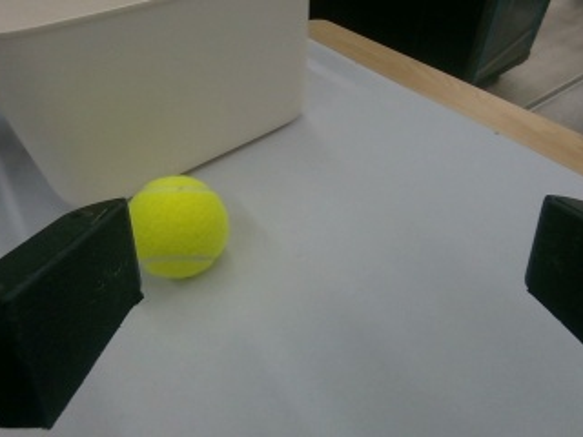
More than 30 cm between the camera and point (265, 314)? No
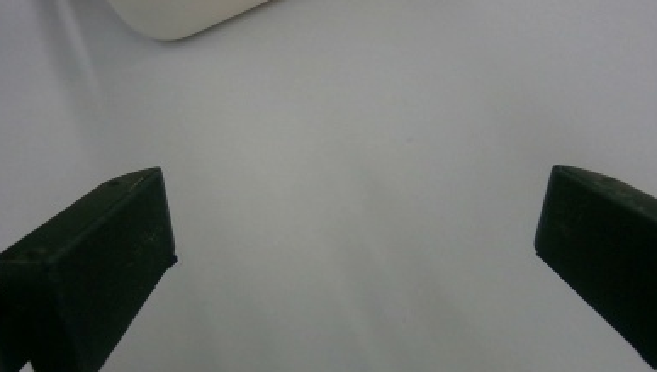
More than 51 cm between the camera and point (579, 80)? No
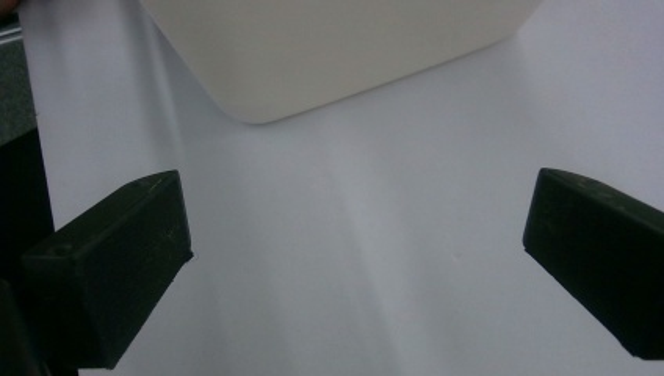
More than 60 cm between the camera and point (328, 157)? No
